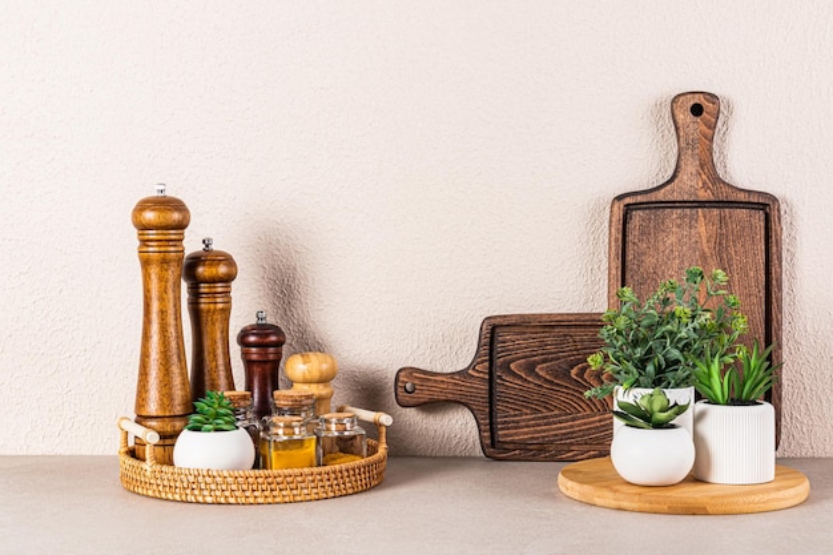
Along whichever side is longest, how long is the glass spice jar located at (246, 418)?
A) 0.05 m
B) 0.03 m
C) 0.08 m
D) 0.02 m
C
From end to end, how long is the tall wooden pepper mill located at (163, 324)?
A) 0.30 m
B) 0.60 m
A
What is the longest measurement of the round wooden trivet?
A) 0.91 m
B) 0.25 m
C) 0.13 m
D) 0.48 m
B
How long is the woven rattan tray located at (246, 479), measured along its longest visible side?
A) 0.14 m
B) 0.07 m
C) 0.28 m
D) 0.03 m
C
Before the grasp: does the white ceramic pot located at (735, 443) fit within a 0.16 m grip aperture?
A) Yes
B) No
A
